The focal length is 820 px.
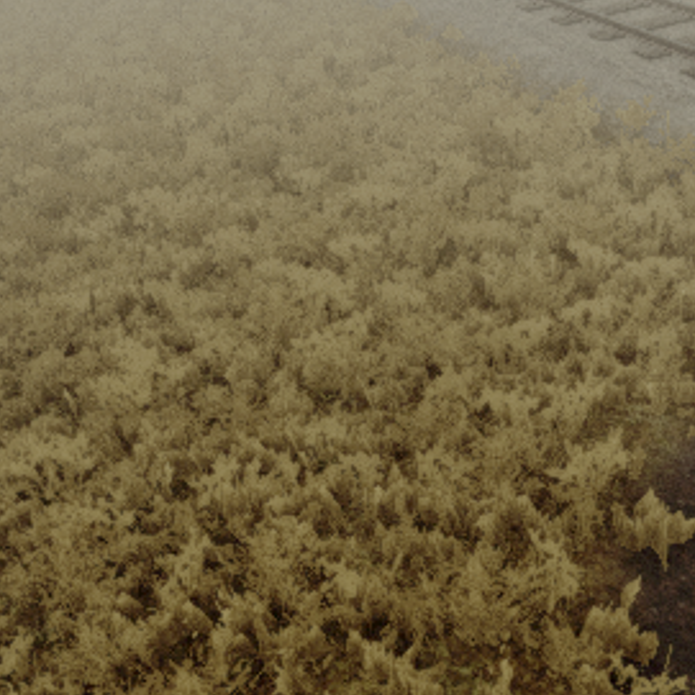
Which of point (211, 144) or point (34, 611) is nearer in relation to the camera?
point (34, 611)

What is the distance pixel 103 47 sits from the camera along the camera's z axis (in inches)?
661

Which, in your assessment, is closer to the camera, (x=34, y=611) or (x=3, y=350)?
(x=34, y=611)

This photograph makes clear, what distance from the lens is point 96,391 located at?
7508 millimetres

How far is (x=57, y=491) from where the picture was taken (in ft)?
23.8

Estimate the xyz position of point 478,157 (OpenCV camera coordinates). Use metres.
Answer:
(1.88, -2.74, 11.39)

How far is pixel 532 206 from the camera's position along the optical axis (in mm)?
9915

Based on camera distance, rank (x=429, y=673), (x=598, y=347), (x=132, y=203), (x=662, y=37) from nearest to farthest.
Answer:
(x=429, y=673), (x=598, y=347), (x=132, y=203), (x=662, y=37)

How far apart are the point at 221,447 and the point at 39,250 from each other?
466cm

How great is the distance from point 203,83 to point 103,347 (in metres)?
7.70

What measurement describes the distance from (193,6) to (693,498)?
54.4 ft

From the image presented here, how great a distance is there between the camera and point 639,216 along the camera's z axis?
29.7ft

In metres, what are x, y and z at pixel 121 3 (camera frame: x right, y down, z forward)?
(-5.50, -8.50, 19.87)

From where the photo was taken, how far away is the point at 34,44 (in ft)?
59.6

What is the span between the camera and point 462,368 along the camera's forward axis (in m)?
7.67

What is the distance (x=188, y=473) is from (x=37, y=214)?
5401 millimetres

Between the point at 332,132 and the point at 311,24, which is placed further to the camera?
the point at 311,24

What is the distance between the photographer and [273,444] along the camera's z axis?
7.35 metres

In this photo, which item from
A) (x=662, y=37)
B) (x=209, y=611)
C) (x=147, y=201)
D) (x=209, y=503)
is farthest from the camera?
(x=662, y=37)

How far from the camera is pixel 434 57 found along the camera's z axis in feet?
47.4

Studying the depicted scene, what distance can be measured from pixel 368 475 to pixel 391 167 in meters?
5.60

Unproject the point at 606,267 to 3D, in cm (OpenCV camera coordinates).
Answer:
(277, -87, 852)

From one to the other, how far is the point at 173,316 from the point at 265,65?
7816mm
